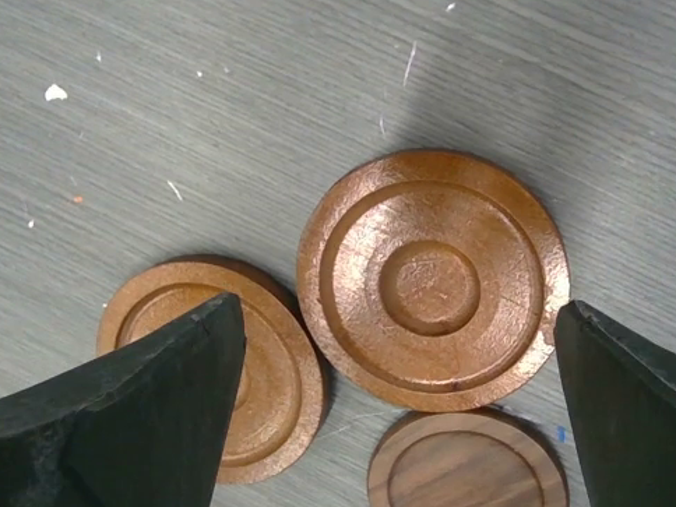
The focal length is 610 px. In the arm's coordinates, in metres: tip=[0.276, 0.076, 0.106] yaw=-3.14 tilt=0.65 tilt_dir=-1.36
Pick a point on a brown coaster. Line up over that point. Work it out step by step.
Brown coaster: at (432, 252)
Going straight down, the gripper lands at: (437, 231)
Error right in the picture ≈ -0.002 m
Error up in the picture ≈ -0.009 m
Picture right, in the arm's axes = (cos(yaw), sin(yaw)) = (cos(-3.14), sin(-3.14)) = (-1.000, -0.002)
Picture up, in the arm's axes = (-sin(yaw), cos(yaw)) = (0.002, -1.000)
Move = error right * picture right + error up * picture up = -0.002 * (-1.000, -0.002) + (-0.009) * (0.002, -1.000) = (0.002, 0.009) m
Target = tip + move = (0.276, 0.076) + (0.002, 0.009) = (0.278, 0.085) m
Length of the move = sqrt(0.002^2 + 0.009^2) = 0.009 m
Lined up before moving (within 0.02 m)? 0.009 < 0.02, so yes
